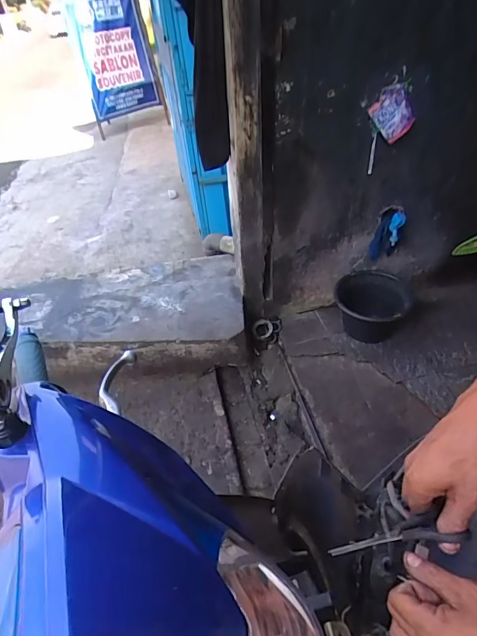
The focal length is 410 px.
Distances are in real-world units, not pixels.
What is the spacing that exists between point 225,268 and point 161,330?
415 mm

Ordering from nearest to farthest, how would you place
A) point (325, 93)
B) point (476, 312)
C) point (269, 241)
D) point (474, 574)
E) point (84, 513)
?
point (84, 513), point (474, 574), point (325, 93), point (269, 241), point (476, 312)

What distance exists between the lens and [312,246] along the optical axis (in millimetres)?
1504

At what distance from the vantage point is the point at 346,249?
5.084 ft

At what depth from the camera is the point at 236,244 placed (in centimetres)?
151.4

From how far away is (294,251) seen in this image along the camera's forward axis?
1.494 m

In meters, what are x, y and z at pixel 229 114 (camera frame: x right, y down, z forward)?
(-0.026, -0.585, 1.166)

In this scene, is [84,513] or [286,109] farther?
[286,109]

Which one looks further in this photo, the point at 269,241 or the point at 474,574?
the point at 269,241

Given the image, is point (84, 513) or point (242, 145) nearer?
point (84, 513)

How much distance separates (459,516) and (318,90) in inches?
45.25

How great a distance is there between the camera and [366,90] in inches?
47.00

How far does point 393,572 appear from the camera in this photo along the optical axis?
0.553 metres

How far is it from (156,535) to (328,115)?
4.149ft

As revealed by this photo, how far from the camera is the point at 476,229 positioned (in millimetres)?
1573

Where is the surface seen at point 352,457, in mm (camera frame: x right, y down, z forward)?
(358, 438, 1276)

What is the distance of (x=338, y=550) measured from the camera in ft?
1.328

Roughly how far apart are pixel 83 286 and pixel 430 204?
1.386 metres

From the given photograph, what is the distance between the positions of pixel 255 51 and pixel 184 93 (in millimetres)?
919

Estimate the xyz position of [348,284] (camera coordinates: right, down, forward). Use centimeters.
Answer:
(43.0, -13.2, 159.0)

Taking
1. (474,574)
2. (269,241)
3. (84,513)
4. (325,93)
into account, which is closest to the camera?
(84,513)

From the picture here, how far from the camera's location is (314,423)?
1.390 m

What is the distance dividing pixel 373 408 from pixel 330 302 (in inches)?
19.83
